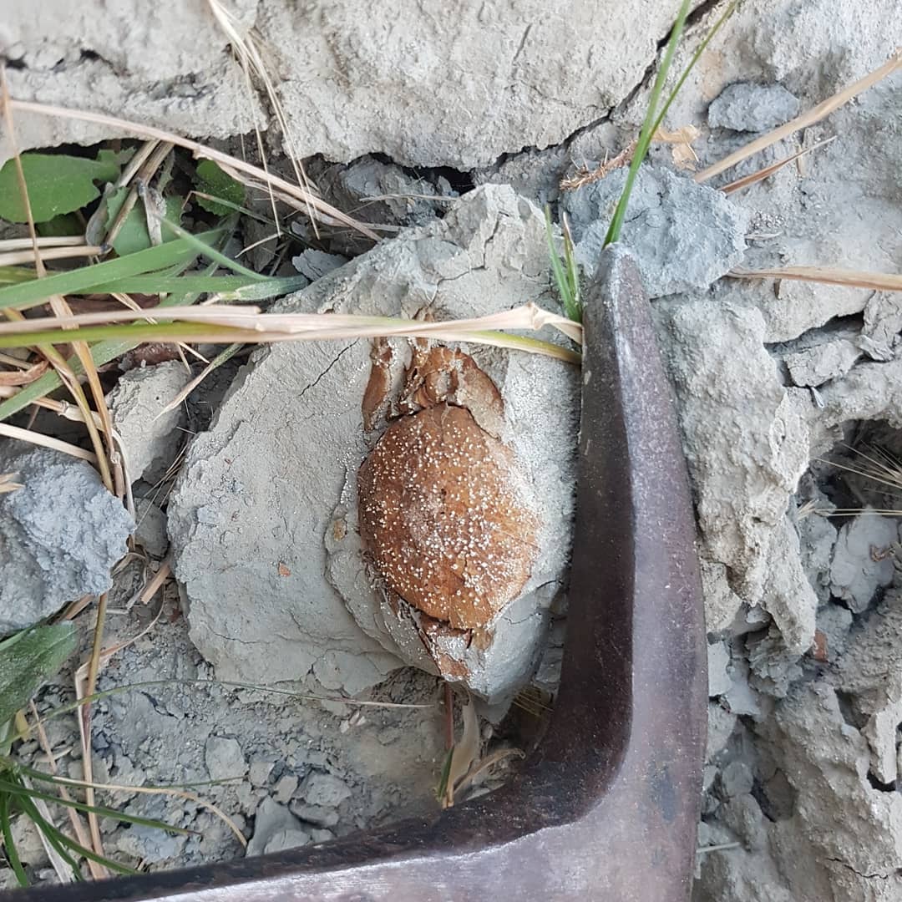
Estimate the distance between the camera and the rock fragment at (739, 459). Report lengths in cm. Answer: 21.5
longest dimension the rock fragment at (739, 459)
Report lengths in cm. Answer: 6.0
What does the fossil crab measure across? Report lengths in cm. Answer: 2.9
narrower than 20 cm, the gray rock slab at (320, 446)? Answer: Yes.
